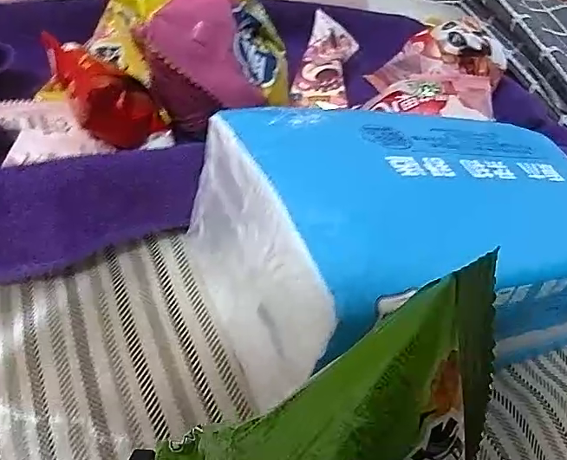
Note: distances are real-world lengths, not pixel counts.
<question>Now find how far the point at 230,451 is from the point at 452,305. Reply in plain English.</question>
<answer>Just about 1.7 in.</answer>
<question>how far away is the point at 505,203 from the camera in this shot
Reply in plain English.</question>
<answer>Close to 5.9 in.</answer>
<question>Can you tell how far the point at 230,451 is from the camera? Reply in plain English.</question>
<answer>Approximately 3.3 in.</answer>
